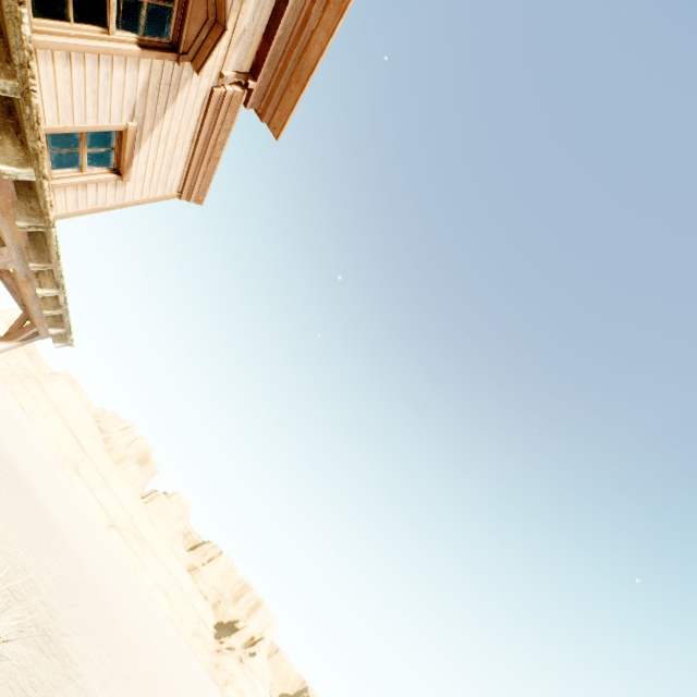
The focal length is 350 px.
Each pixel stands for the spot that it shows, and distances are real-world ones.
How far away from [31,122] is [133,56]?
3282mm

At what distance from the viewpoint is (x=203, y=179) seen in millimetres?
7406

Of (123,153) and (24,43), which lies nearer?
(24,43)

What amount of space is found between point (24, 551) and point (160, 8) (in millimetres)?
16838

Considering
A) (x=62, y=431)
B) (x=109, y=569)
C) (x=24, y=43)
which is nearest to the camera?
(x=24, y=43)

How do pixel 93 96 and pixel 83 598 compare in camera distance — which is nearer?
pixel 93 96

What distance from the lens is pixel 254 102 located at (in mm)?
6152

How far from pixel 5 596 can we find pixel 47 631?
75.8 inches

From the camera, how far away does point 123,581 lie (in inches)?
1629

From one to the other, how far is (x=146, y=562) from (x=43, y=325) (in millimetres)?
97373

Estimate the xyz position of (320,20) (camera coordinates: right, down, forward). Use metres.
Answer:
(-0.41, -4.84, 5.13)

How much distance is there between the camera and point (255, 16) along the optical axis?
4.97 metres

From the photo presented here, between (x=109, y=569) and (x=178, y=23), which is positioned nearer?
(x=178, y=23)

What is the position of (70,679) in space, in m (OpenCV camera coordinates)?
(-7.09, 8.42, 8.88)

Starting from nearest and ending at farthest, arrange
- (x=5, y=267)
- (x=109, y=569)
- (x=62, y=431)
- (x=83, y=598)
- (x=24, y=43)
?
(x=24, y=43), (x=5, y=267), (x=83, y=598), (x=109, y=569), (x=62, y=431)

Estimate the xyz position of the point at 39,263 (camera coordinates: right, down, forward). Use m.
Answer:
(-3.15, -0.87, 3.56)

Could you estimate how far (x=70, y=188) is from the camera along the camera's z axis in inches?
229

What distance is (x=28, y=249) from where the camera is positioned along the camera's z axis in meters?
3.54

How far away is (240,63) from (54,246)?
4.31 m

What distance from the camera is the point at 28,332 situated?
5188mm

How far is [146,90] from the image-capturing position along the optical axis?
503 cm

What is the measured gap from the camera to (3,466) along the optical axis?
63.6ft

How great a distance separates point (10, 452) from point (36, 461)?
18.6 m
